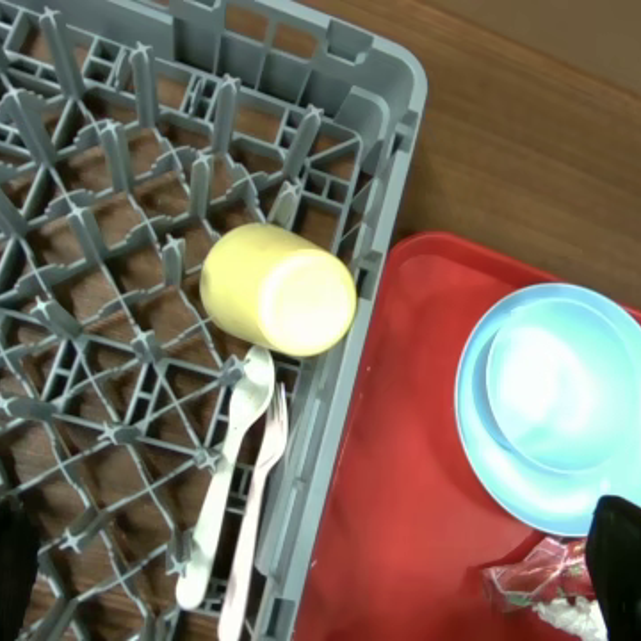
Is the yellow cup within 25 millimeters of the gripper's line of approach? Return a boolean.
false
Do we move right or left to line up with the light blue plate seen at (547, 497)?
right
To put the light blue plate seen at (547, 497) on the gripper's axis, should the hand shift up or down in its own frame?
down
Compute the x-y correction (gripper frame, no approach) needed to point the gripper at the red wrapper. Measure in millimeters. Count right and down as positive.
167, 277
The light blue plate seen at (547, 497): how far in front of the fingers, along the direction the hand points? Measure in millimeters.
245
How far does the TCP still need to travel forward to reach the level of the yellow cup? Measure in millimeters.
196
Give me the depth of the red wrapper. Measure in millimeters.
414
